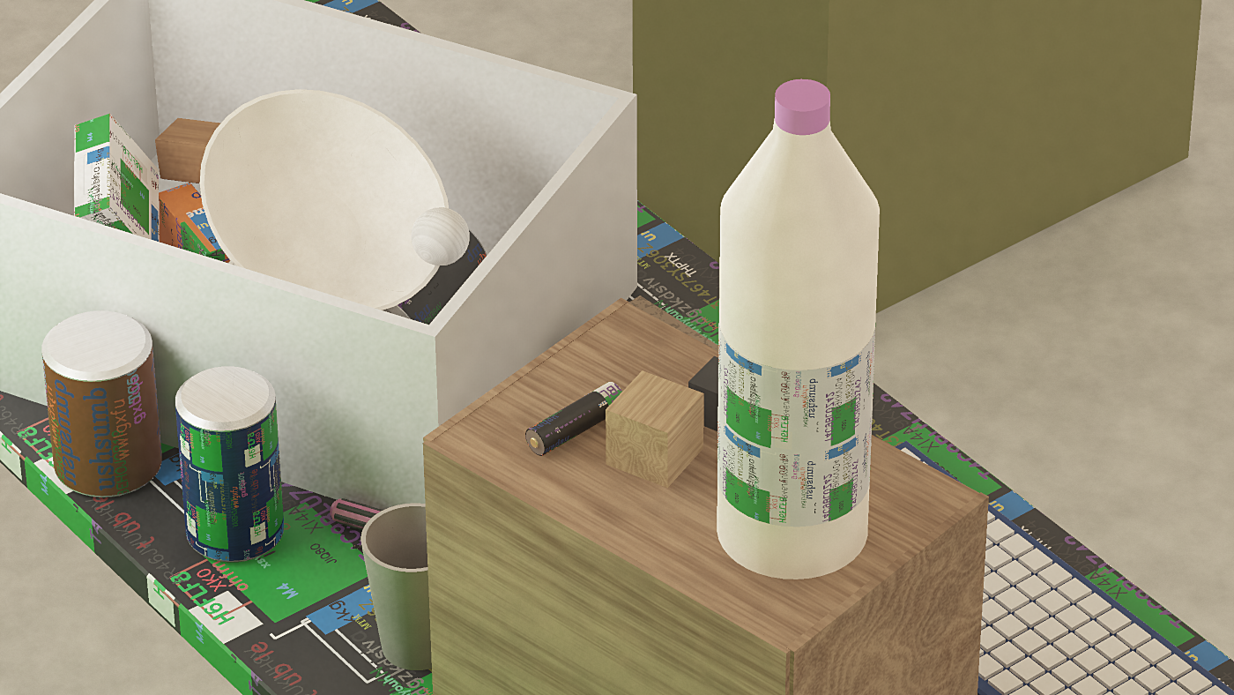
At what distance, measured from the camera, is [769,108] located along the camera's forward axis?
4701 millimetres

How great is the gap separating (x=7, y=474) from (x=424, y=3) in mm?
896

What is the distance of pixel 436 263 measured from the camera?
126.55 inches

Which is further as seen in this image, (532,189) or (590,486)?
(532,189)

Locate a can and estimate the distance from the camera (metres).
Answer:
(102, 403), 3.161 metres

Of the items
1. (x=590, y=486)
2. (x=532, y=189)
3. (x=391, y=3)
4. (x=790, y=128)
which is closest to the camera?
(x=790, y=128)

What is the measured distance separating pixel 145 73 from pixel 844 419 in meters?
0.97

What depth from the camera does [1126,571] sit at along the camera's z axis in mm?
4530

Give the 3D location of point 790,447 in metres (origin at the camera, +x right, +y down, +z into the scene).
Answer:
(0.097, 0.056, 2.659)

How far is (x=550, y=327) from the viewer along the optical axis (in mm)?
3263

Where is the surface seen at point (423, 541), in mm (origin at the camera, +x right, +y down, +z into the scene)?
(-126, 126, 3079)

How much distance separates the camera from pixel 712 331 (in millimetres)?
3356

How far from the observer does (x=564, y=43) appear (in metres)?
5.22

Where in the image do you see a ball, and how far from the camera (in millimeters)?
(440, 236), 3202 millimeters

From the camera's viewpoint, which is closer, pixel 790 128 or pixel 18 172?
pixel 790 128

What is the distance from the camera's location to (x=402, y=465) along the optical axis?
316.6 centimetres

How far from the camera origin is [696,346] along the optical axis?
9.477ft

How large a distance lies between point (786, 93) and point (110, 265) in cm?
76.1

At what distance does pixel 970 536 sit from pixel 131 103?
929mm
